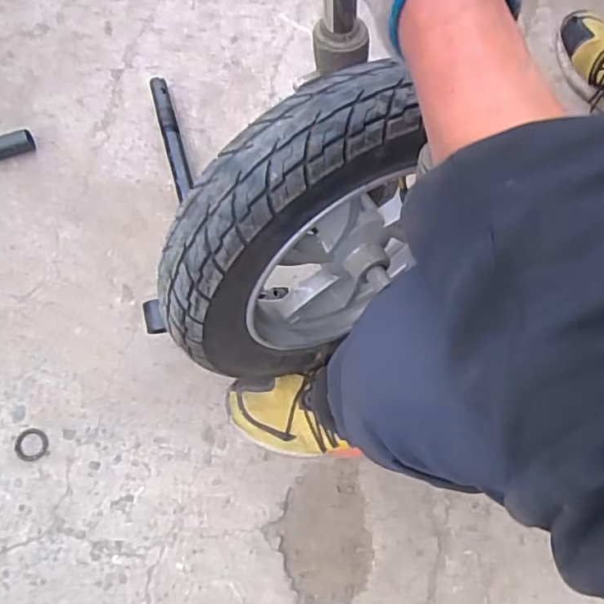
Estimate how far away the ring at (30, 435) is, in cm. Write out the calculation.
Opposite edges: (13, 444), (49, 444)
Real size ≈ 4.5 cm
Size in the image = 49 - 13 = 36 px
Focal length ≈ 570 px
Distance = focal length * real size / size in the image = 570 * 4.5 / 36 = 71.2 cm
